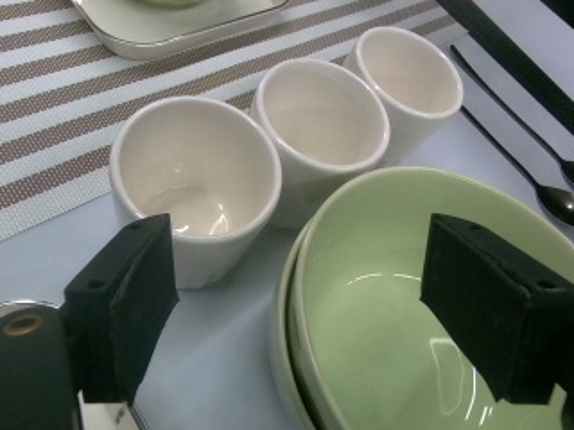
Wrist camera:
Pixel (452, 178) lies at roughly 17 centimetres from the camera.
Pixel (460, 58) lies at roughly 35 centimetres from the camera.
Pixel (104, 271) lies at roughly 7 centimetres from the camera.
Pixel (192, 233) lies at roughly 19 centimetres from the camera.
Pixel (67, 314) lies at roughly 7 centimetres from the camera.
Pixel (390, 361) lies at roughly 18 centimetres from the camera.
